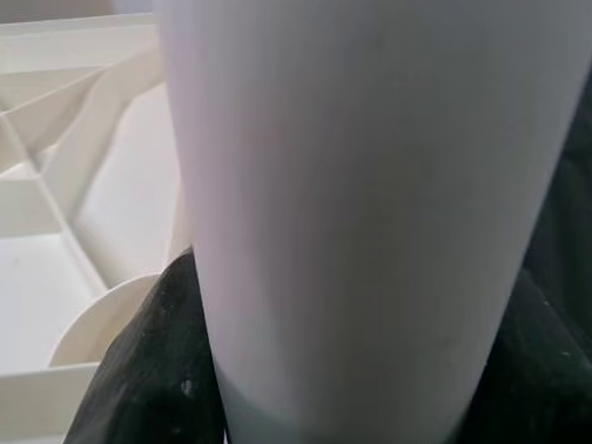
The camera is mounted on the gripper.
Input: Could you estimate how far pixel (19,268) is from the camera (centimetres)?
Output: 19.8
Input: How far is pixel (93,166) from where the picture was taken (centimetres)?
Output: 25.6
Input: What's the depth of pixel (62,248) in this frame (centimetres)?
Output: 20.5
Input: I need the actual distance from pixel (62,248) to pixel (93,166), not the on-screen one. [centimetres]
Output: 6.7
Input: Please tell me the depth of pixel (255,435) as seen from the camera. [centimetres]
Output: 6.3
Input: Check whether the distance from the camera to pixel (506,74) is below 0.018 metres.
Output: no
